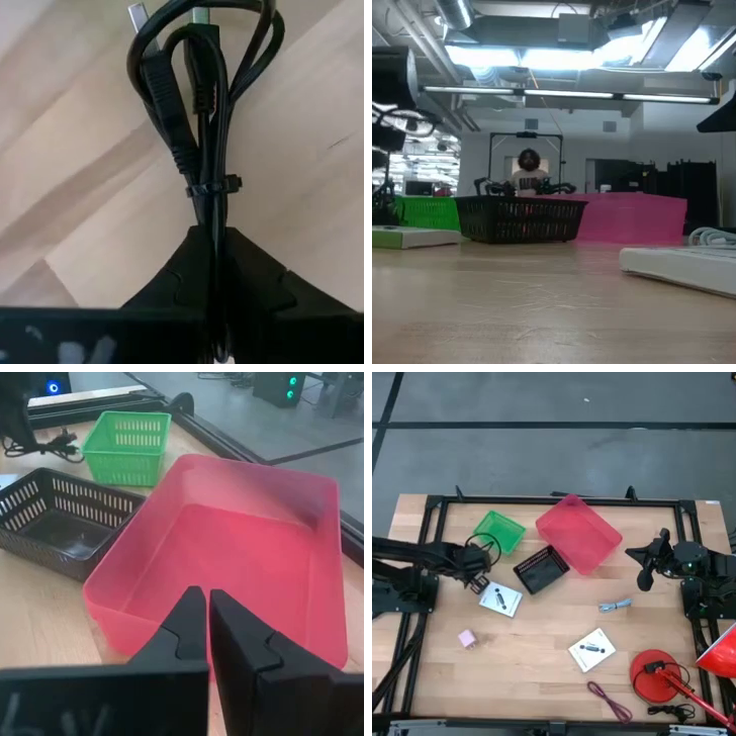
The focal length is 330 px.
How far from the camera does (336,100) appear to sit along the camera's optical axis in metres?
0.121

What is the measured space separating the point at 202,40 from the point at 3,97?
0.092 metres

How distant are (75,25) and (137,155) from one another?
2.33 inches

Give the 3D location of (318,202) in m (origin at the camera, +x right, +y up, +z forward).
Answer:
(0.051, -0.008, 0.123)

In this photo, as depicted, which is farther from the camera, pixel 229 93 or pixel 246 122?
pixel 246 122

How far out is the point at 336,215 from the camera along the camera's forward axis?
122 millimetres

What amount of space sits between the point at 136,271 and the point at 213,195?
5.6cm

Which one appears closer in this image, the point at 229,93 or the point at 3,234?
the point at 229,93

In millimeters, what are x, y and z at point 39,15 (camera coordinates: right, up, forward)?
(-59, 69, 134)

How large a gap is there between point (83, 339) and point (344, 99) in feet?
0.394

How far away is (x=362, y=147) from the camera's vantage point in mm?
120

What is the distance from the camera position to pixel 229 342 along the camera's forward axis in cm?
8.7

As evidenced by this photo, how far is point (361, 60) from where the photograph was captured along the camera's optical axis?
0.392 feet

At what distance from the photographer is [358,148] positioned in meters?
0.121

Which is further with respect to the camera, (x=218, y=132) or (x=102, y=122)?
(x=102, y=122)

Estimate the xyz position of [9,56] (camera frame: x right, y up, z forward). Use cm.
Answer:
(-7.3, 5.3, 13.7)

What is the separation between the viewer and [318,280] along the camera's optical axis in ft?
0.407

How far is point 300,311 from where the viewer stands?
5.6 centimetres

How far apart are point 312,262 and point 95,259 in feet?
0.282

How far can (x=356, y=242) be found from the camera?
12.2 centimetres

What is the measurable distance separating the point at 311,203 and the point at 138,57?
0.081 metres
